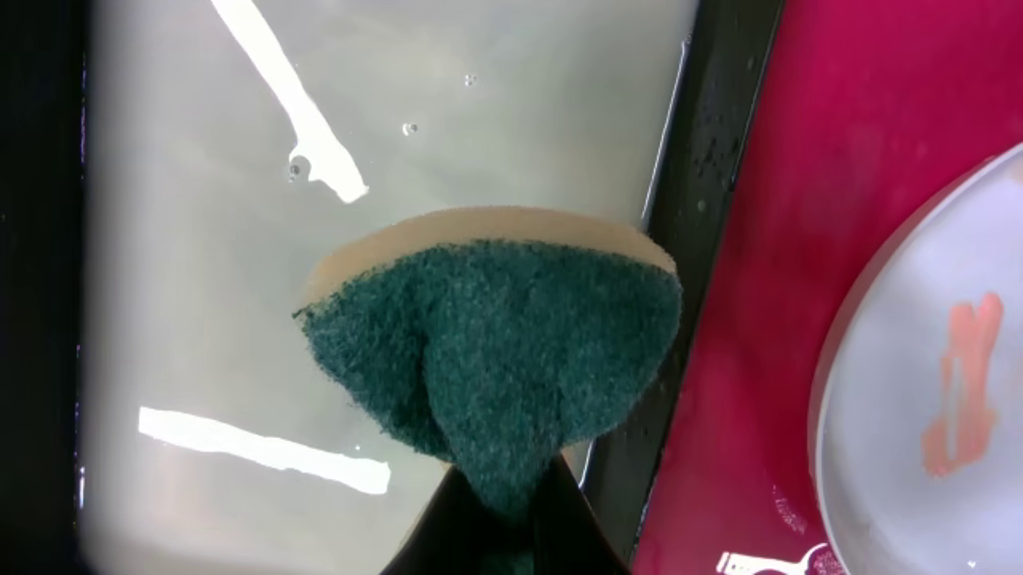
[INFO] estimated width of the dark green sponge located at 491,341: 4.1cm.
